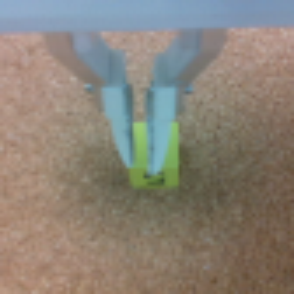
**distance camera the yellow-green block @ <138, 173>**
243 mm.

